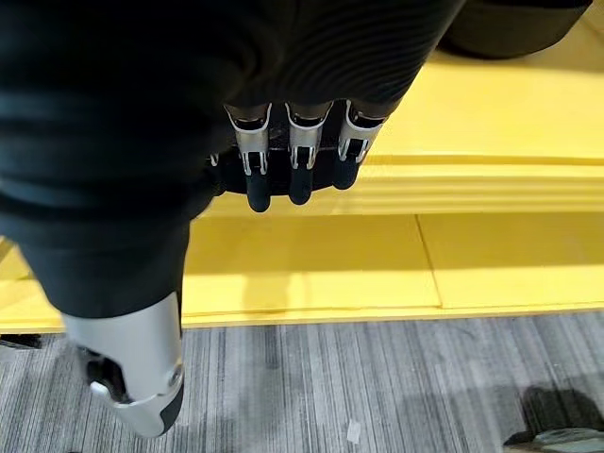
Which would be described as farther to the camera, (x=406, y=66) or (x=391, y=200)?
(x=391, y=200)

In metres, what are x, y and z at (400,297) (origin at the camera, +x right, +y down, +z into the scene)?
(0.197, 0.098, 0.521)

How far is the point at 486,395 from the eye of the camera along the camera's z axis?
61.6cm

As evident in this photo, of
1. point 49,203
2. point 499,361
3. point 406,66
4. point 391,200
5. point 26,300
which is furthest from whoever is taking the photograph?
point 499,361

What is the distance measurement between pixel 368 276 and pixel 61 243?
0.524 metres

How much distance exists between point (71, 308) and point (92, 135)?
3.7cm

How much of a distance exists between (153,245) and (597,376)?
3.115 feet

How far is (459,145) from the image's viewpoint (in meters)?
0.214

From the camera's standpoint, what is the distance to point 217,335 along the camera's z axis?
652 mm

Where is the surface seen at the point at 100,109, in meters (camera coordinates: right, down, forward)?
(-0.026, -0.018, 0.041)

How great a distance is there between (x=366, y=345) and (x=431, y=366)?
14.1cm

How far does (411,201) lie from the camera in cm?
21.3

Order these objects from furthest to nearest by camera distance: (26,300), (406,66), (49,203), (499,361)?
(499,361) > (26,300) > (406,66) > (49,203)

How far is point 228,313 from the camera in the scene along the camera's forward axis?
1.647 feet

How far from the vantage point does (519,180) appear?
206 mm

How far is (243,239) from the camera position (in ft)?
1.854

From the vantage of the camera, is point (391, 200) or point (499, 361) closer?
point (391, 200)

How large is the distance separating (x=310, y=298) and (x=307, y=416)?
0.856 feet

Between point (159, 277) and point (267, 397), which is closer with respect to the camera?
point (159, 277)

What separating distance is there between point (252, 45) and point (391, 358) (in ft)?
2.292

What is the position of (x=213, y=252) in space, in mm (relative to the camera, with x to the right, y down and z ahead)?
(-138, 20, 551)

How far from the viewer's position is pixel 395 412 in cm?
60.2

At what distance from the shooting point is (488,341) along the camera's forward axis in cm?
66.6
